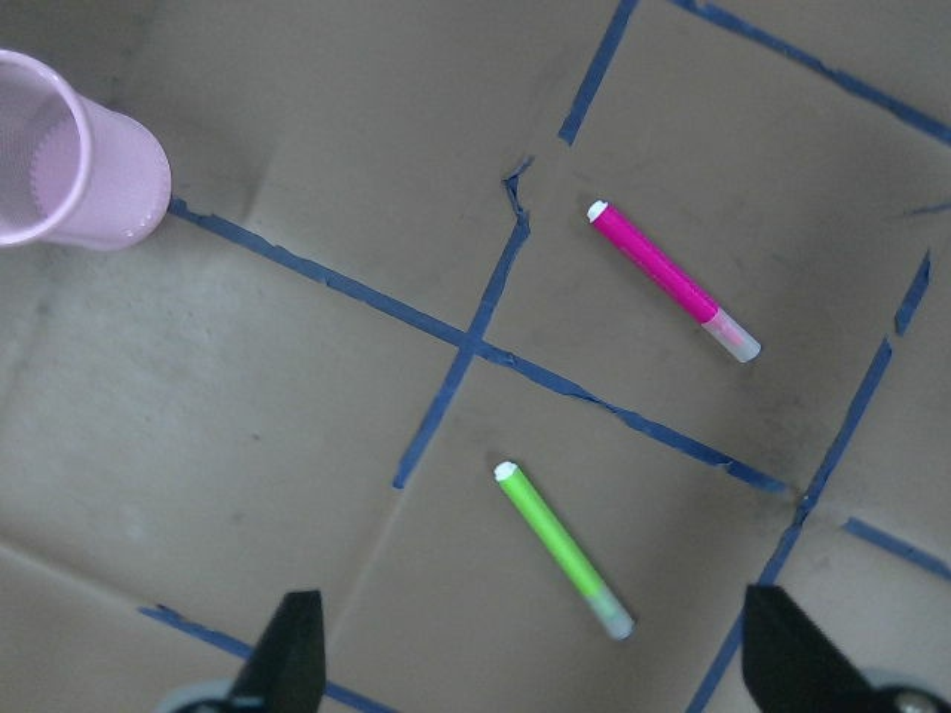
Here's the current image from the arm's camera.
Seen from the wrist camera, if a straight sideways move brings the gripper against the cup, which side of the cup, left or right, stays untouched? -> Left
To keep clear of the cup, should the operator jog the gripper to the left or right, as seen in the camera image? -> Right
